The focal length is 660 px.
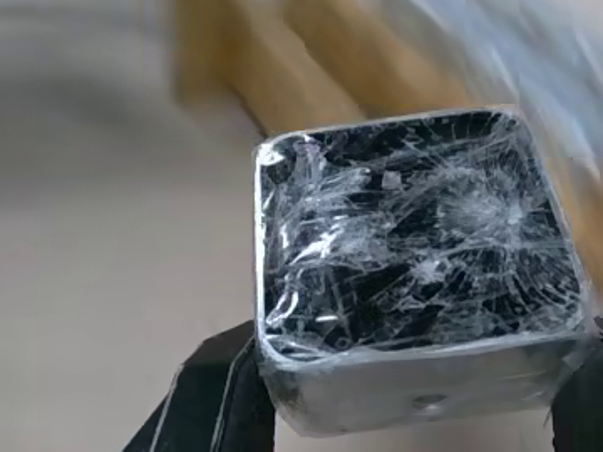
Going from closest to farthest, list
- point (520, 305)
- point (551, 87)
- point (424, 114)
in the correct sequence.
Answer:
point (520, 305) → point (424, 114) → point (551, 87)

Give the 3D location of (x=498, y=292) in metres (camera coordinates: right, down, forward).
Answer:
(0.024, 0.008, 0.078)

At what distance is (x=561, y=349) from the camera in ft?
0.24

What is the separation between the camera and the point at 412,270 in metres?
0.08

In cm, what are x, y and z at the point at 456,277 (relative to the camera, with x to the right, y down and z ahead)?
(1.9, 0.6, 8.0)

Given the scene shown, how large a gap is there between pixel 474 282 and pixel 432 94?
15.2cm

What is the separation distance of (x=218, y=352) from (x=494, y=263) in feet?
0.12

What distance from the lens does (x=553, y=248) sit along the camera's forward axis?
0.263 ft

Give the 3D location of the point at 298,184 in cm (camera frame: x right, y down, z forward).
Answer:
(0.0, -0.6, 9.4)

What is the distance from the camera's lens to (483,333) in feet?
0.25

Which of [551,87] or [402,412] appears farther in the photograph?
[551,87]

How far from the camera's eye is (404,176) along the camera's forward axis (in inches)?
3.60

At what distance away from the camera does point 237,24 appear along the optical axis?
0.883 feet

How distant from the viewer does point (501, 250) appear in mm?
81

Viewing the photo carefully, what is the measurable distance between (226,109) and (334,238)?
0.651 feet

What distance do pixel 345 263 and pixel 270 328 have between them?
0.01 metres

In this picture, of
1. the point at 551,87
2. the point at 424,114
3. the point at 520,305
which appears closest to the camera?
the point at 520,305

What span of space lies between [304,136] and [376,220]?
0.02m

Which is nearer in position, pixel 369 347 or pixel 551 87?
pixel 369 347

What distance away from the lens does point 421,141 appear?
0.312 feet

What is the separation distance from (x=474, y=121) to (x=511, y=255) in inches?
0.96

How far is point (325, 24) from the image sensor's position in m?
0.25

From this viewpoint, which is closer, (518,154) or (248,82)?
(518,154)
